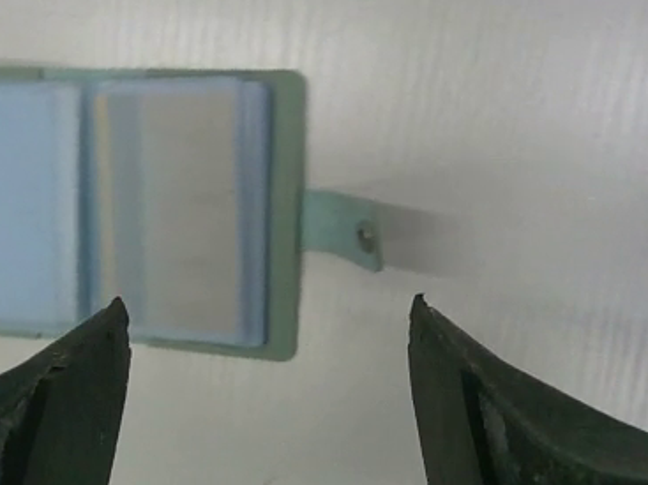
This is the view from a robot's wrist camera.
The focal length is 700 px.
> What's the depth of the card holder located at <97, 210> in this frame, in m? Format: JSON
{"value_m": 0.253}
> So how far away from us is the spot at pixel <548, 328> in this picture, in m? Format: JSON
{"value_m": 0.232}
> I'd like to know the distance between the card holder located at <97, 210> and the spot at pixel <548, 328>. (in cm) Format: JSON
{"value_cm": 16.4}
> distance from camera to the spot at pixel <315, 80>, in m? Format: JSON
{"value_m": 0.240}
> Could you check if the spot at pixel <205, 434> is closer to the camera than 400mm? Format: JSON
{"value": true}
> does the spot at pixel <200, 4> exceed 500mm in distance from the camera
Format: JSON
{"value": false}
